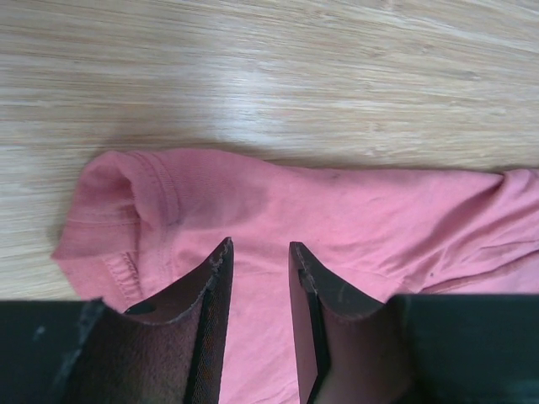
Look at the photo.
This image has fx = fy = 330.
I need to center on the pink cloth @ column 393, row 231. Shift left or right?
right
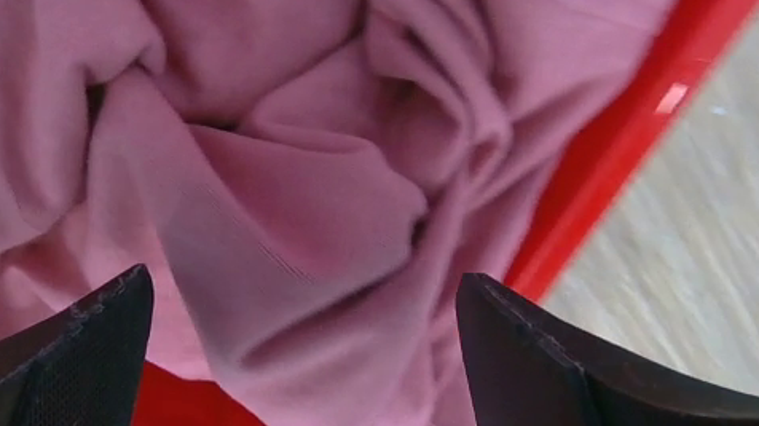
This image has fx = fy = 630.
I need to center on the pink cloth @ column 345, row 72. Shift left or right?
right
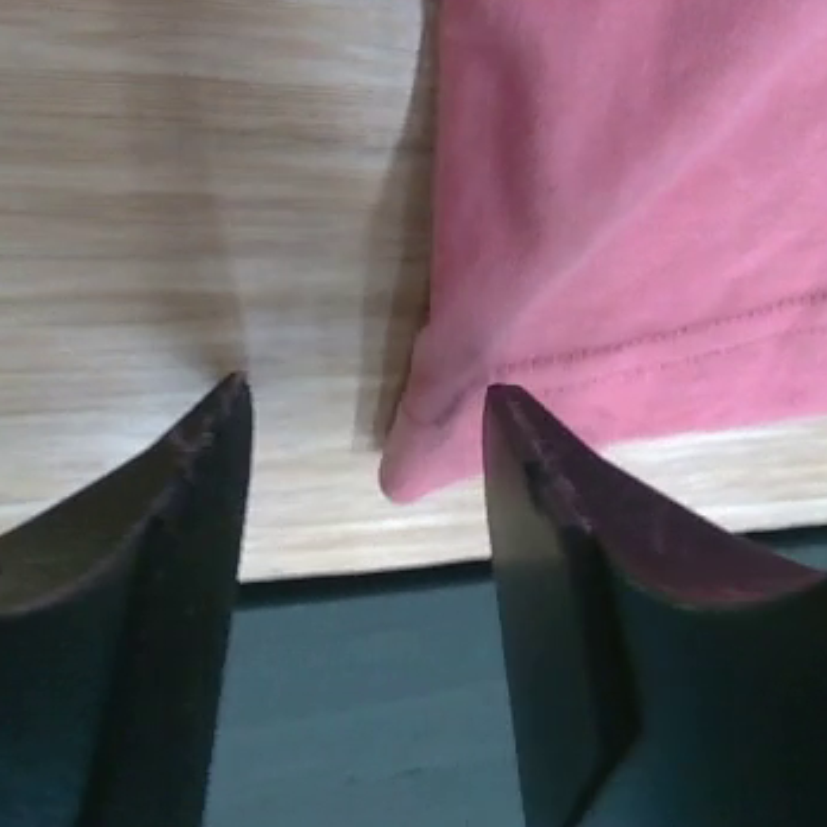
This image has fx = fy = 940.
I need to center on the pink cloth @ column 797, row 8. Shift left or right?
right
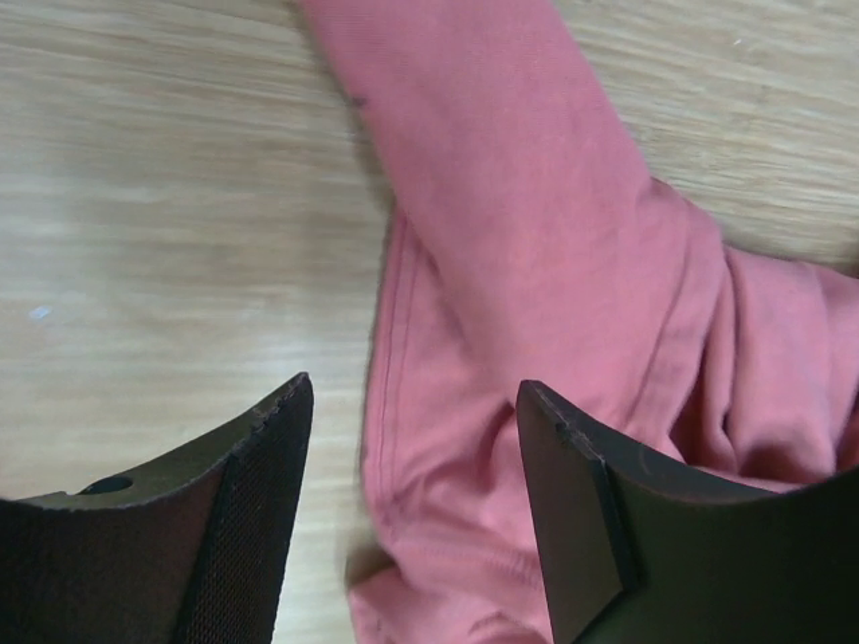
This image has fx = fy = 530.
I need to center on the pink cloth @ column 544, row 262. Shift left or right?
right
